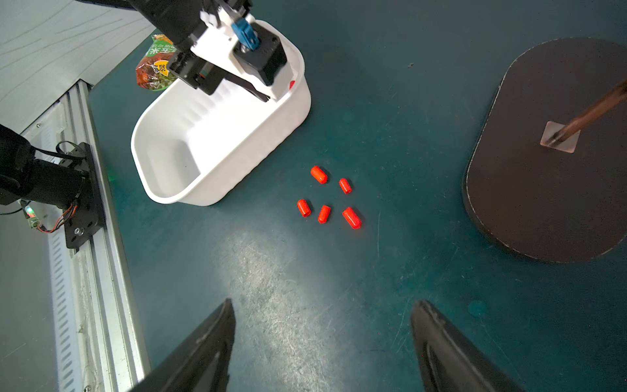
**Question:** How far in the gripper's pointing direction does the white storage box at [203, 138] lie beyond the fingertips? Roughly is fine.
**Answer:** 0.30 m

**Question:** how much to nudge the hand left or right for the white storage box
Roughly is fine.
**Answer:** left: 0.20 m

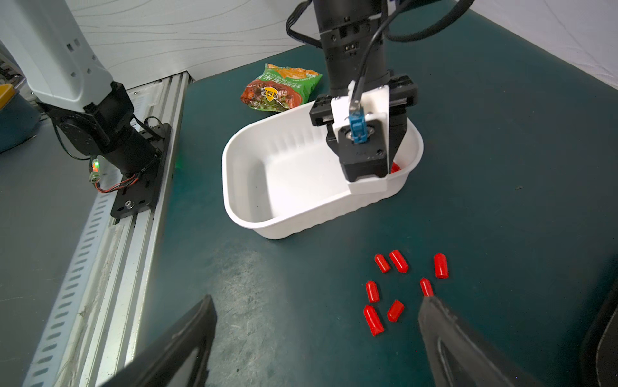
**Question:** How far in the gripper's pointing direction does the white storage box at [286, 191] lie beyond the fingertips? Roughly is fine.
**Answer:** 0.24 m

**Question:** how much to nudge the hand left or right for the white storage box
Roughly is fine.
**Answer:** left: 0.05 m

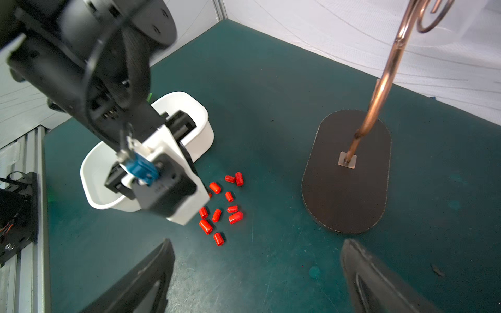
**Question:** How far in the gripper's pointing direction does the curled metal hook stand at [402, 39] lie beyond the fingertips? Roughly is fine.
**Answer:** 0.12 m

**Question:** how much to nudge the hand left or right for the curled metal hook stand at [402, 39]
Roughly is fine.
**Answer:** right: 0.13 m

